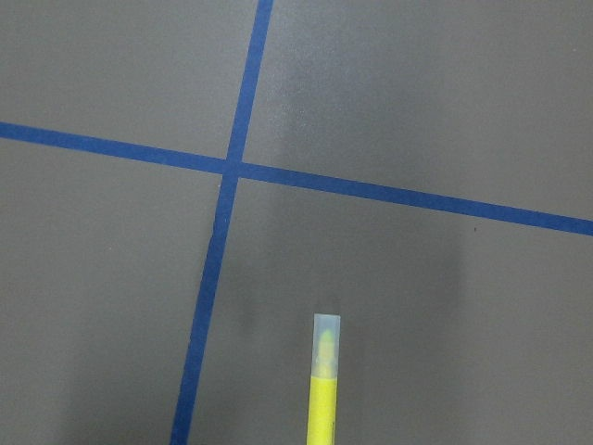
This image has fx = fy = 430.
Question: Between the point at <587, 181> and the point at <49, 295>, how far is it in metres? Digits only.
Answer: 0.351

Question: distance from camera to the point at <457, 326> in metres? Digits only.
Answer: 0.264

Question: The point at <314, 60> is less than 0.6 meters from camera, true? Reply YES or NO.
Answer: YES

